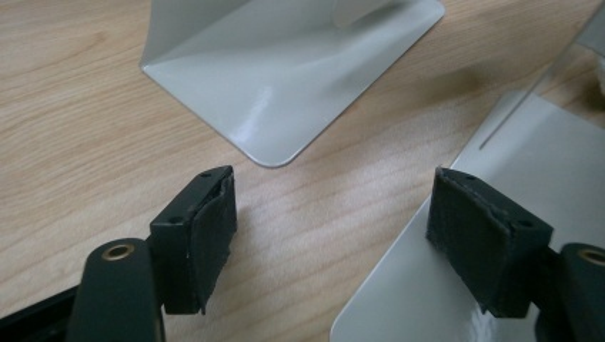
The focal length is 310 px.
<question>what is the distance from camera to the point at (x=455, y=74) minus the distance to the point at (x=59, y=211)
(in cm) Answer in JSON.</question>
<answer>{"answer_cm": 3.6}</answer>
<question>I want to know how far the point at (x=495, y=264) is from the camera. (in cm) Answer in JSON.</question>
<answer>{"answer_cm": 6.4}</answer>
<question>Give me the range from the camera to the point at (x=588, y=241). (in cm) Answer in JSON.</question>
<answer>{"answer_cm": 10.3}</answer>
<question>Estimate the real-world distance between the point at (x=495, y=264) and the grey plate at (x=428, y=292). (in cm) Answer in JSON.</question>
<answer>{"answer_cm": 3.6}</answer>
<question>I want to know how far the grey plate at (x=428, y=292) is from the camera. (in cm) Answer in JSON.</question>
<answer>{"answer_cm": 9.5}</answer>
